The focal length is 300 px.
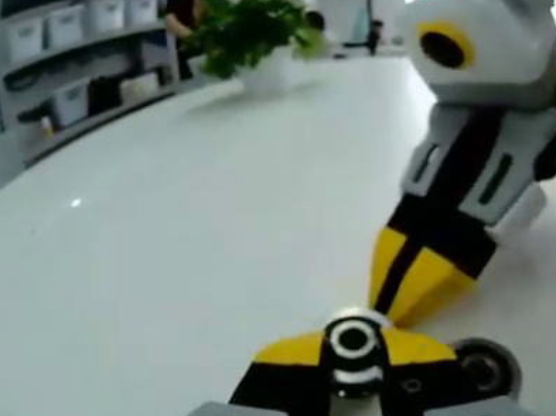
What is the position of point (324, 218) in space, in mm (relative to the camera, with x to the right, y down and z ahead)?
(37, 9, 240)

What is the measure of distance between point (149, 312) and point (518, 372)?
0.690ft

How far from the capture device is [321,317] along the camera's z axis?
6.26 inches

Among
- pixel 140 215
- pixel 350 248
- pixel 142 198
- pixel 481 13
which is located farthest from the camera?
pixel 142 198

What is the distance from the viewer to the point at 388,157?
320 mm

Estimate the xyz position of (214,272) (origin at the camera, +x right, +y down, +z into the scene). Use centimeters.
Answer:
(-4.6, 4.5, 20.8)

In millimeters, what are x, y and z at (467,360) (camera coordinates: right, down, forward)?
(75, 66, 96)

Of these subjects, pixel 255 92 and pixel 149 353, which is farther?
pixel 255 92

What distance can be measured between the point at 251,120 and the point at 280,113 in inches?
2.32

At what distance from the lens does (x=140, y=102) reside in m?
2.070

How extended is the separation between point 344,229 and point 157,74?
2904 millimetres

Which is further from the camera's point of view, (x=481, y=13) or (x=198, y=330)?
(x=198, y=330)

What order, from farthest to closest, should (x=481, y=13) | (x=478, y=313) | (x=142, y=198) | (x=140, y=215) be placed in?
(x=142, y=198)
(x=140, y=215)
(x=478, y=313)
(x=481, y=13)

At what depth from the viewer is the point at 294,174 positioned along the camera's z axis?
320mm

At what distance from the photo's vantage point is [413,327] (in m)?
0.138

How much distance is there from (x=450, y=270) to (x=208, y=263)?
16.4cm

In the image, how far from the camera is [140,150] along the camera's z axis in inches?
20.59

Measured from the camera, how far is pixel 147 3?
175.4cm

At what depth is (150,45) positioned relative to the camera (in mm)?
2361

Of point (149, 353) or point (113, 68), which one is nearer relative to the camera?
point (149, 353)

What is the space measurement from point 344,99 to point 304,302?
0.530 m

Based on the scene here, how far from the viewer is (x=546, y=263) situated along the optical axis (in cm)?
14.0

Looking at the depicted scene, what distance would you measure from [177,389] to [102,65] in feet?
8.989
